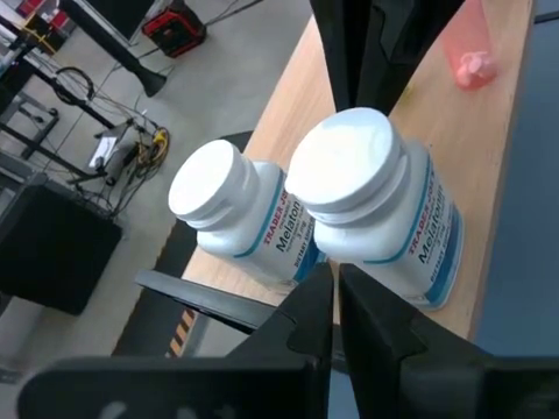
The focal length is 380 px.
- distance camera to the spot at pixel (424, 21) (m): 0.132
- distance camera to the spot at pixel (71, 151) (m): 3.501
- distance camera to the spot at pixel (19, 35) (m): 2.490
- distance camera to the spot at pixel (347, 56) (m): 0.141
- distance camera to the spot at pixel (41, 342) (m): 2.374
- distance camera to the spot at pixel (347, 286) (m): 0.087
